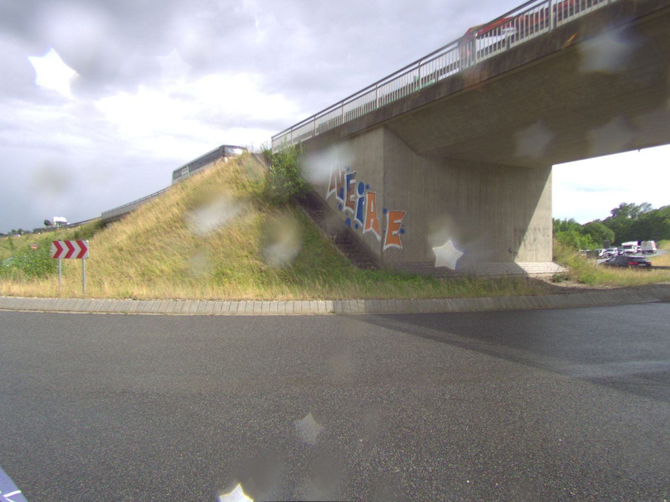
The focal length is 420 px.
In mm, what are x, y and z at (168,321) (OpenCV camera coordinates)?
(-3515, 1446, 8625)

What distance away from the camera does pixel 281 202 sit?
56.1 feet

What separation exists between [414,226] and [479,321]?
27.9 feet

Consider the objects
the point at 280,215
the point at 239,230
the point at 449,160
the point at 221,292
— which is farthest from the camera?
the point at 449,160

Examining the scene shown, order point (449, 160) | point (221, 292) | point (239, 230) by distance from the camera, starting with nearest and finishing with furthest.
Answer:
1. point (221, 292)
2. point (239, 230)
3. point (449, 160)

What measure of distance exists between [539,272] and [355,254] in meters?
9.74

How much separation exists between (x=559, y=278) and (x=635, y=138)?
246 inches

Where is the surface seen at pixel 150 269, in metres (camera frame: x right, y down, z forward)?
(-6.27, 0.60, 13.84)

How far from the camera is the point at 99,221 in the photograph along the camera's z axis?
199ft

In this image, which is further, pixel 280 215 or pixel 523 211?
pixel 523 211

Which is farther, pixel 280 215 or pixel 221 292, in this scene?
pixel 280 215

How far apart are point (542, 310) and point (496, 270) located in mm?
8941

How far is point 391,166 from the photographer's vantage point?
15987 millimetres

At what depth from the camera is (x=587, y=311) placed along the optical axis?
10167 millimetres

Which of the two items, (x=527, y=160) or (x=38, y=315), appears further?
(x=527, y=160)

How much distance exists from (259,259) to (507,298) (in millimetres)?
7707

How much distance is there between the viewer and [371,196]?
53.6 feet

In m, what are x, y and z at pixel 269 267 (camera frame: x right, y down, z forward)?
(-2.19, 0.54, 13.84)

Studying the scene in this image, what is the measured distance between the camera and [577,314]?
31.3 ft

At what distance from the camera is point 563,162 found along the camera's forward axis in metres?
19.3

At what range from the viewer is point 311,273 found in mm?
13654

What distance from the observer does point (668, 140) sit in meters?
16.2

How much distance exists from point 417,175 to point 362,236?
3236 millimetres
